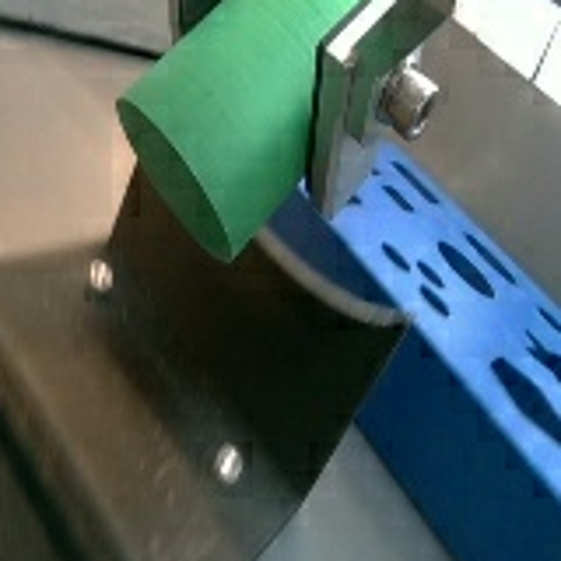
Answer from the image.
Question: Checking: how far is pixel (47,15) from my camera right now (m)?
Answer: About 0.354 m.

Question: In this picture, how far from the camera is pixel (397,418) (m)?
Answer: Close to 0.262 m.

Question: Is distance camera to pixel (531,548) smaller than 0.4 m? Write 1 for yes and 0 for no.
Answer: 1

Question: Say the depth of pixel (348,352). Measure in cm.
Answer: Around 19.2 cm.

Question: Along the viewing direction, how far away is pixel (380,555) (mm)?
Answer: Depth: 227 mm.

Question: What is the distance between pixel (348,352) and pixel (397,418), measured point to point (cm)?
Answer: approx 8.1 cm

